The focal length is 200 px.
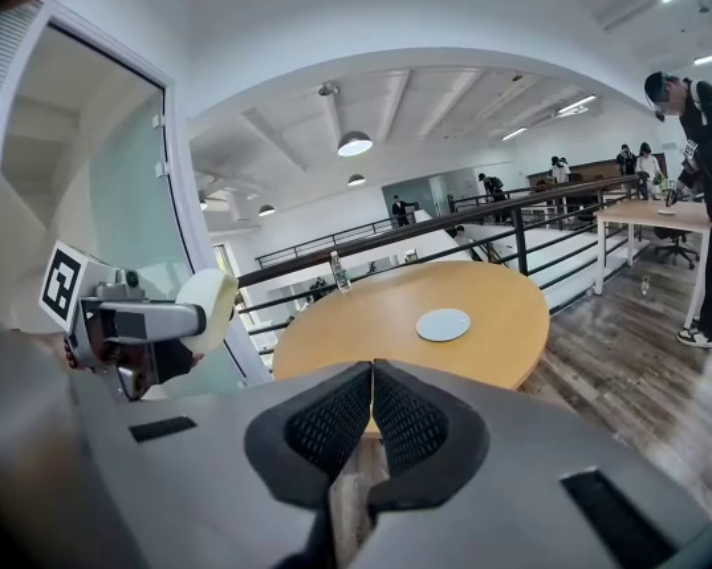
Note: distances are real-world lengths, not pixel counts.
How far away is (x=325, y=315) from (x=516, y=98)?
22.320 feet

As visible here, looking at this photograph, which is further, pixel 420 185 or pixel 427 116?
pixel 420 185

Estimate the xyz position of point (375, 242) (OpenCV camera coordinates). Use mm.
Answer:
(122, -262, 1211)

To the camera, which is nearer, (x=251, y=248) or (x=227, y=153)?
(x=227, y=153)

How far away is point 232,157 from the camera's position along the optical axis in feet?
12.496

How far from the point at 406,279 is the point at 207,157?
16.429 feet

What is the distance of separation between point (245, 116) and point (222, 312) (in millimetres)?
3922

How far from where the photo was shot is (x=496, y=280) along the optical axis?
67.7 cm

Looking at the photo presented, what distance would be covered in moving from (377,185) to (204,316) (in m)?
7.237

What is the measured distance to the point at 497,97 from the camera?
10.197 feet

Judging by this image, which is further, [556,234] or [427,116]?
[427,116]

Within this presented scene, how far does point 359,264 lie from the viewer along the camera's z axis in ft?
22.246

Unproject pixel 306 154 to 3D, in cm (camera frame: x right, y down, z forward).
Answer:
(-154.5, -383.4, 519.6)

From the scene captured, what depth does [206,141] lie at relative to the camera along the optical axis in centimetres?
280.4

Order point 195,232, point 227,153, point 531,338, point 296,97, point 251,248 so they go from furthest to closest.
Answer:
point 251,248 > point 227,153 > point 296,97 > point 195,232 > point 531,338

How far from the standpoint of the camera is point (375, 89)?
3032mm

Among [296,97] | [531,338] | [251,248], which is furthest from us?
[251,248]

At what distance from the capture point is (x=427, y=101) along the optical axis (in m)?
3.645

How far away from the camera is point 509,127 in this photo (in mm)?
4535

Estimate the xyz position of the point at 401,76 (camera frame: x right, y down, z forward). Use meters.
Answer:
(0.760, -3.867, 2.511)

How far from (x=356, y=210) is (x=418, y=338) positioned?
6.842 meters

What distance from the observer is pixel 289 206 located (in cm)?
666.7

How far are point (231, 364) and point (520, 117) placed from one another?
876.9 centimetres
